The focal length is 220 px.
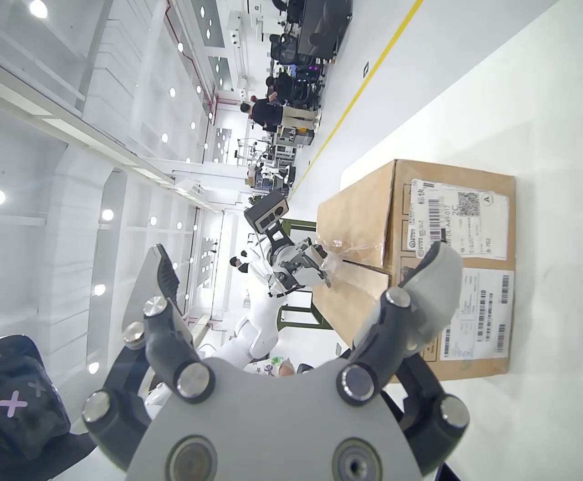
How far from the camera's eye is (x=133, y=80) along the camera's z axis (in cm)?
415.2

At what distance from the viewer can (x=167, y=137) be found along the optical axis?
5.432m

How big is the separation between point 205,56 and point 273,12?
2695 mm

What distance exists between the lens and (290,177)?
575.0cm

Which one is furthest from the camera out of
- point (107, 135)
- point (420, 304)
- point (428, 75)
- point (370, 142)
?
point (107, 135)

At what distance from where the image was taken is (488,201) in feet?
0.755

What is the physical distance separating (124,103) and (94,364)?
5203mm

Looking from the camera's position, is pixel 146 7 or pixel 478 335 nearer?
pixel 478 335

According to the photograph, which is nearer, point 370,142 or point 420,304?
point 420,304

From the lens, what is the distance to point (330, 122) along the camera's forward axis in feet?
11.017

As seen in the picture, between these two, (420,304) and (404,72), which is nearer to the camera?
(420,304)

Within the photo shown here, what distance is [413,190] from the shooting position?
0.222 meters

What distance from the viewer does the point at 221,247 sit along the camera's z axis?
267.31 inches

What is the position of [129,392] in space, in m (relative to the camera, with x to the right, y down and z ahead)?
(-0.051, 0.053, 0.069)

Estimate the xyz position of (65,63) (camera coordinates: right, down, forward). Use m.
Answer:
(-3.380, -2.662, 3.053)

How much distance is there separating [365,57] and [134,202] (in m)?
5.116

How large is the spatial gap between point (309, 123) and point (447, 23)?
10.805 ft

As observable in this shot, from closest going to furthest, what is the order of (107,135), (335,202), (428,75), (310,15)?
1. (335,202)
2. (428,75)
3. (310,15)
4. (107,135)

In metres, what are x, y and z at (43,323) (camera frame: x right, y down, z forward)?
(-3.884, 1.490, 3.295)

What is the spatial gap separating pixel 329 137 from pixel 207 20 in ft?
15.901

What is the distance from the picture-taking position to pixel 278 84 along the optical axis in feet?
13.180

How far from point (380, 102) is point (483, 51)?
1040 mm

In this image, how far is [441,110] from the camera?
35.2 cm
